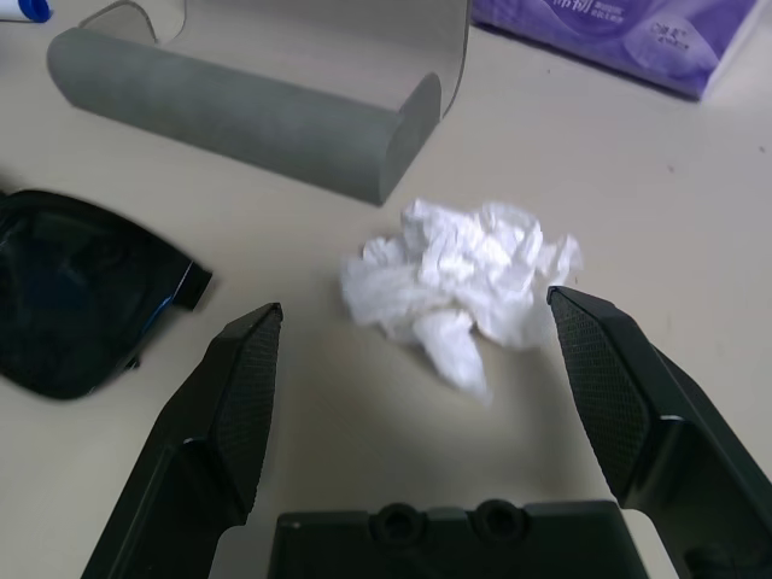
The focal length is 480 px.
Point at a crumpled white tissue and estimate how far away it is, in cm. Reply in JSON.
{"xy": [465, 286], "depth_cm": 13.4}
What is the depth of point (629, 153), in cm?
19.0
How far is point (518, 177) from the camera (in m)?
0.183
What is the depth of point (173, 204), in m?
0.176
